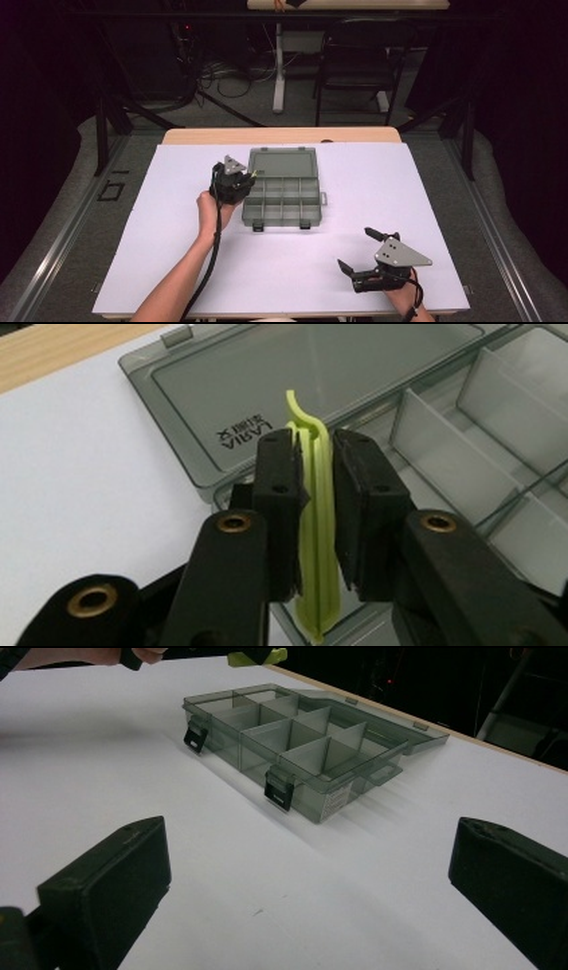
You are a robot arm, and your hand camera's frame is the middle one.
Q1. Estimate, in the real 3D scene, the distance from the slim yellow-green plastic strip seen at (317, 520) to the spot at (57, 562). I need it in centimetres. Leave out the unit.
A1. 14.6

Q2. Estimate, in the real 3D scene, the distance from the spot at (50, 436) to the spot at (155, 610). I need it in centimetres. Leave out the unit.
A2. 19.7

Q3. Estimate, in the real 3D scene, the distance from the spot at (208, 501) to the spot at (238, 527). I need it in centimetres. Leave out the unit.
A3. 9.5

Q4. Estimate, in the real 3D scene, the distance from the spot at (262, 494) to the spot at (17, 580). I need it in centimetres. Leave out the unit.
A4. 16.0

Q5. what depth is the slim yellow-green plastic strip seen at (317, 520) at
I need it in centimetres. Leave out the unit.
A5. 9.4

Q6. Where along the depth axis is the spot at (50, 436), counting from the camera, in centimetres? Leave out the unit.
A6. 22.4

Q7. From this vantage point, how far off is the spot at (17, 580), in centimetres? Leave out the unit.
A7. 18.1

